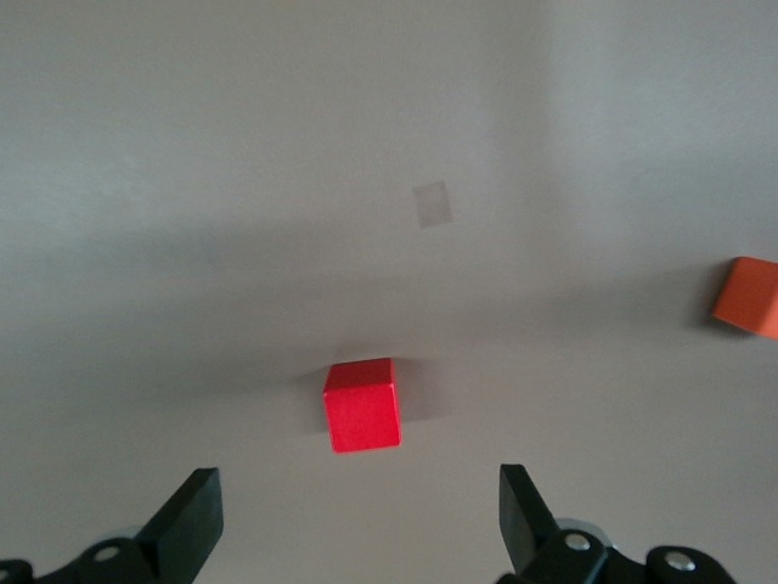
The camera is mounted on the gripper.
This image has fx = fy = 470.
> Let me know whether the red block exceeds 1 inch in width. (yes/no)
Yes.
